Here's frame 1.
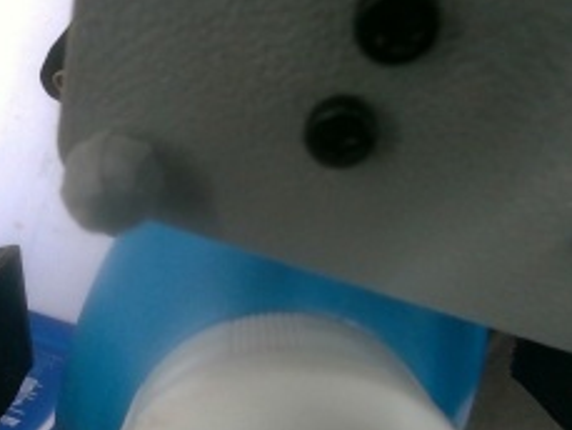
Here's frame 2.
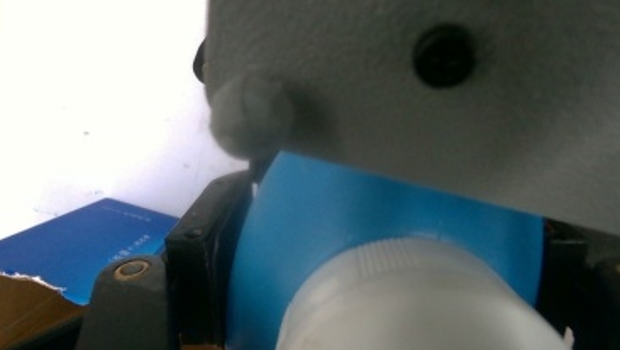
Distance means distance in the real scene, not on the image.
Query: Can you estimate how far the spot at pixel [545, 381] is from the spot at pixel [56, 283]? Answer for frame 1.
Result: About 0.317 m
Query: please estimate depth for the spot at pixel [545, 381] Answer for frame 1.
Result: About 0.108 m
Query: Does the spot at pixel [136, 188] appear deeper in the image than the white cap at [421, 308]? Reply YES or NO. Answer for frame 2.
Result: YES
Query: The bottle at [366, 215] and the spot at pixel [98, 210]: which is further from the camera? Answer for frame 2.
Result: The spot at pixel [98, 210]
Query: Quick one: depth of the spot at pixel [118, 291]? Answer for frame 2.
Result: About 0.066 m
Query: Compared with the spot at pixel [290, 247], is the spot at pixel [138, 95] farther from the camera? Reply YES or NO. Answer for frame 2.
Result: YES
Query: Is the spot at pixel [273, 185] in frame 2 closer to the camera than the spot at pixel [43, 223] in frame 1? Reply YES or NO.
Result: YES
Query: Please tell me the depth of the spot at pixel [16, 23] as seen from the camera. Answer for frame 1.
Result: About 0.322 m
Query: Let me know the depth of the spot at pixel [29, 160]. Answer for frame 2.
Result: About 0.371 m
